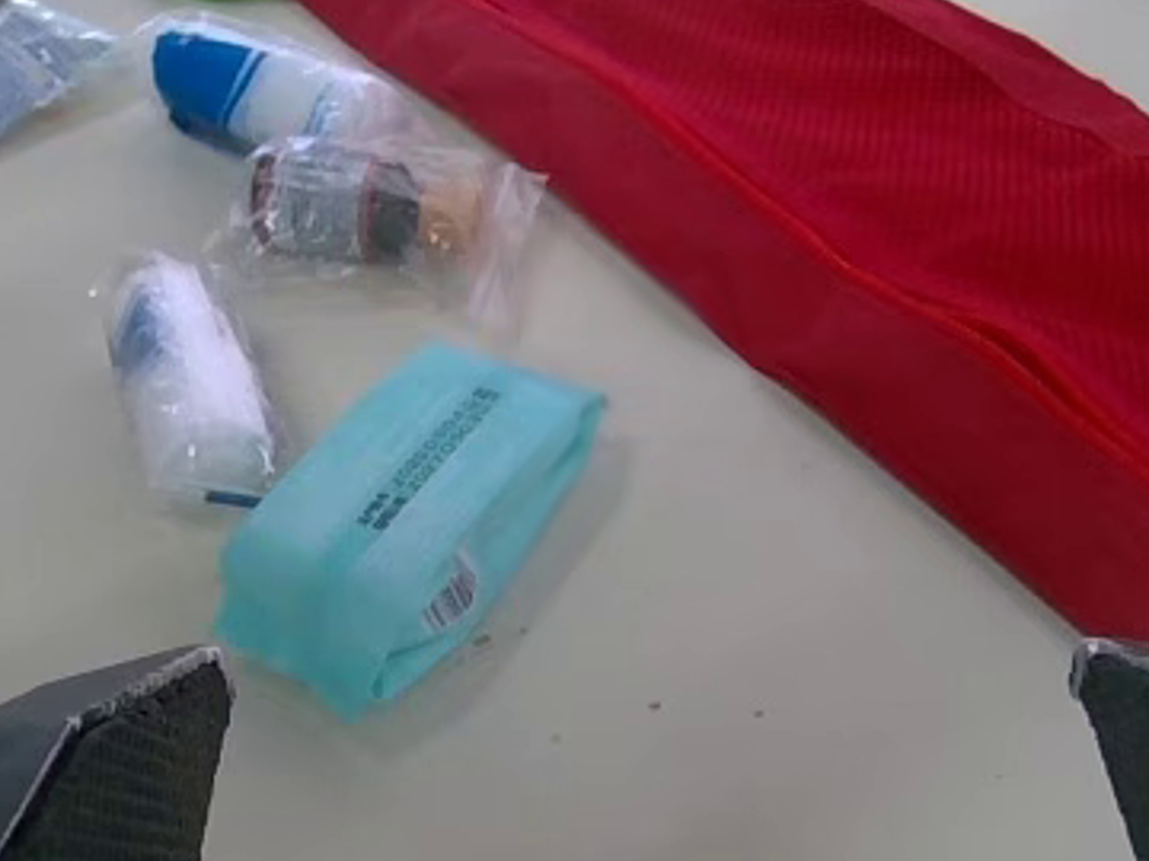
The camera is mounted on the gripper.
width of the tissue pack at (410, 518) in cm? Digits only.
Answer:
5.0
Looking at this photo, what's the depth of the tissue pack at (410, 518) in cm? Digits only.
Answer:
25.2
